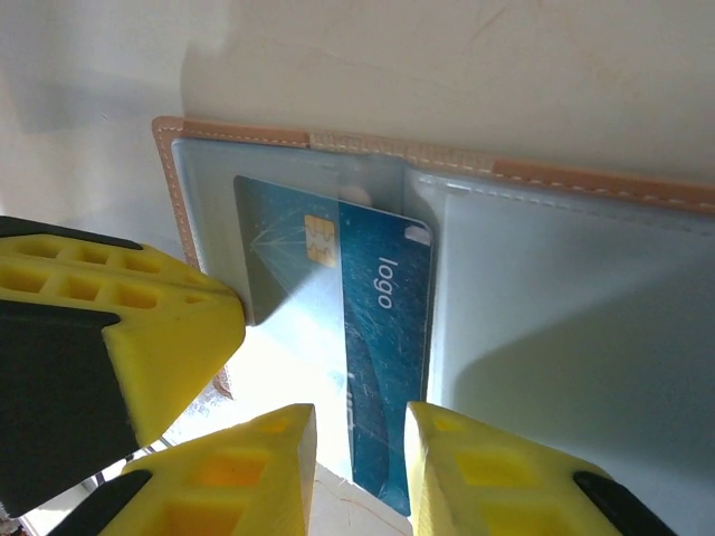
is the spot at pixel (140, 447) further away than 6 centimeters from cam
yes
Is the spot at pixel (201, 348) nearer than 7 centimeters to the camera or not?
no
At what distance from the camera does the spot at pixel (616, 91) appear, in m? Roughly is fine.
0.06 meters
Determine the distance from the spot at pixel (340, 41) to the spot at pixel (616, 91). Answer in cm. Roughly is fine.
5 centimeters
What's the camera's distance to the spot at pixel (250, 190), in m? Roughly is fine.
0.11 meters
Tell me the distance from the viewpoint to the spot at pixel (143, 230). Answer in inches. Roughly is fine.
7 inches
